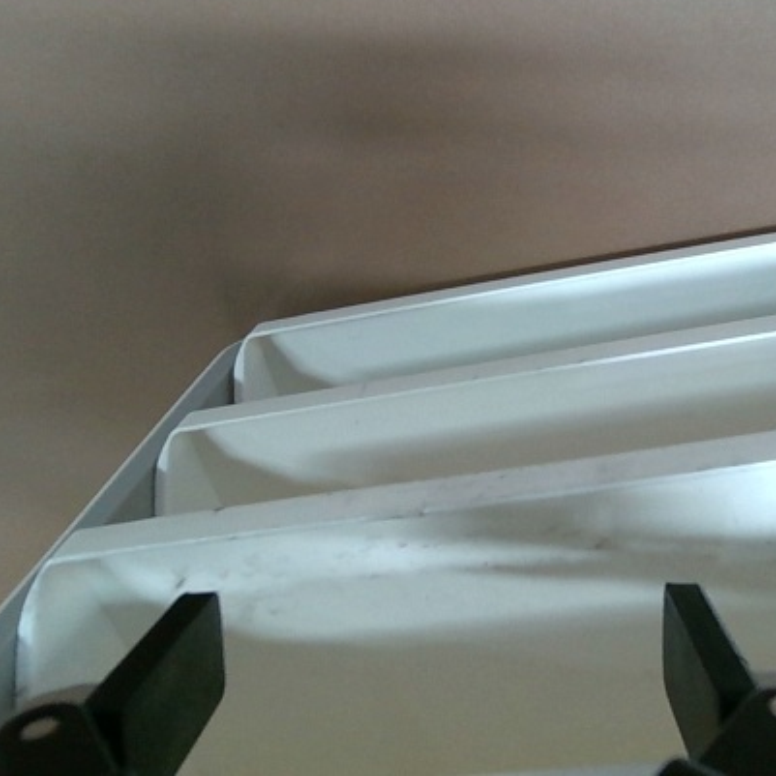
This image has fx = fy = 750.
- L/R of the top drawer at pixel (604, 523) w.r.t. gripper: right
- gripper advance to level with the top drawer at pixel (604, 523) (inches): 0.4
